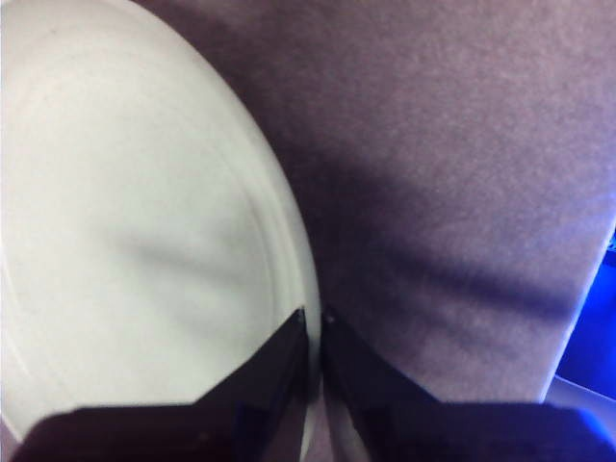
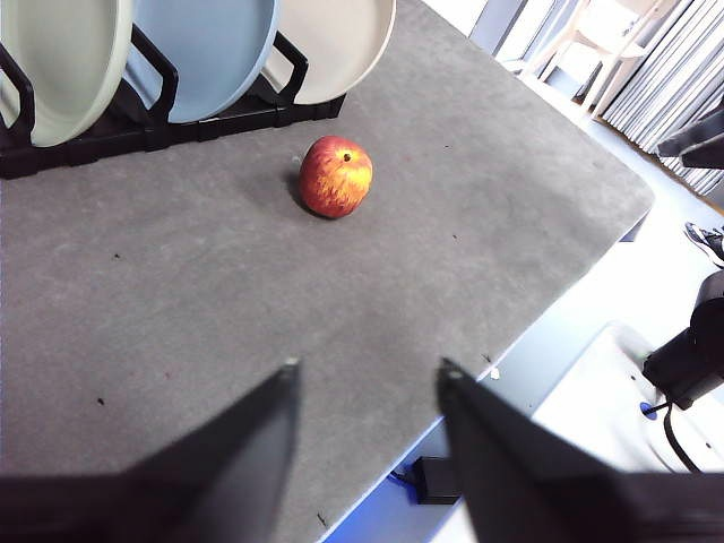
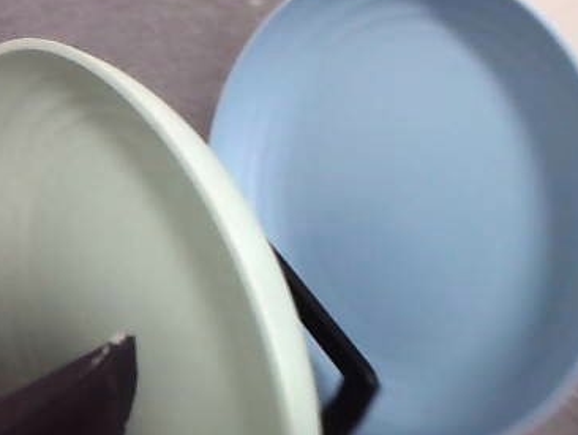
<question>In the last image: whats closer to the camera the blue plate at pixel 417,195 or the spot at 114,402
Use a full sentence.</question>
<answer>Of the blue plate at pixel 417,195 and the spot at 114,402, the shallower in depth is the spot at 114,402.</answer>
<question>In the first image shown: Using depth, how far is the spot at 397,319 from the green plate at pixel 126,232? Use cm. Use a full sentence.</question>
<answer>A straight line from the spot at 397,319 to the green plate at pixel 126,232 would be 10.7 centimeters long.</answer>
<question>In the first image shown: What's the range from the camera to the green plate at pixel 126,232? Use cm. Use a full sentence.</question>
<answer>The depth of the green plate at pixel 126,232 is 17.0 centimeters.</answer>
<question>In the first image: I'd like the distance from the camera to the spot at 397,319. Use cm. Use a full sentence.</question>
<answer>The image puts the spot at 397,319 at a depth of 14.5 centimeters.</answer>
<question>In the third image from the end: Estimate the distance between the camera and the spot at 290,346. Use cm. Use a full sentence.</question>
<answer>The depth of the spot at 290,346 is 10.2 centimeters.</answer>
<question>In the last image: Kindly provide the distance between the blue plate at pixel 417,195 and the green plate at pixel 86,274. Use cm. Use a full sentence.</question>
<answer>The blue plate at pixel 417,195 and the green plate at pixel 86,274 sit about 13.8 centimeters from each other.</answer>
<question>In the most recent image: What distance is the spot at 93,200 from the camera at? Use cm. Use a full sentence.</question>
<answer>The spot at 93,200 appears at a camera distance of 25.3 centimeters.</answer>
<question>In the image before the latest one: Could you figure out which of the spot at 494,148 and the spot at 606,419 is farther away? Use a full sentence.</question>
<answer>Between the spot at 494,148 and the spot at 606,419, the more distant from the lens is the spot at 494,148.</answer>
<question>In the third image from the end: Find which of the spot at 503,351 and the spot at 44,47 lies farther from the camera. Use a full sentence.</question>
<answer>Of the pair the spot at 503,351 and the spot at 44,47, the one farther out is the spot at 44,47.</answer>
